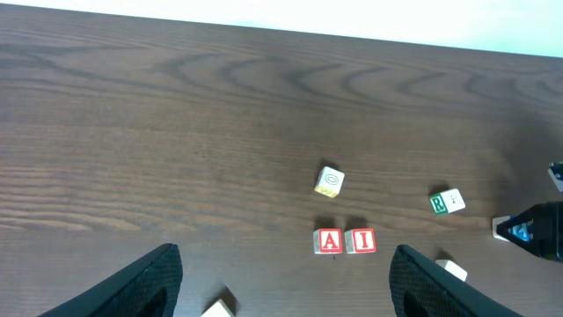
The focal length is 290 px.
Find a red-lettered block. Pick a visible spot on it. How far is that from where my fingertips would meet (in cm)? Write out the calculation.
Where the fingertips would meet: pixel (281, 259), depth ≈ 9.5 cm
Red-lettered block: pixel (327, 237), depth ≈ 36.6 cm
Ahead = object depth − fingertip depth = 36.6 − 9.5 = 27.1 cm
Right of the fingertips ≈ 5.7 cm
Down from the fingertips ≈ 6.7 cm
Distance = √(ahead² + right² + down²) = √(27.1² + 5.7² + 6.7²) = 28.5 cm
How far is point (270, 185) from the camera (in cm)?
41.0
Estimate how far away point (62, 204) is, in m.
0.363
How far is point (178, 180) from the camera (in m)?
0.395
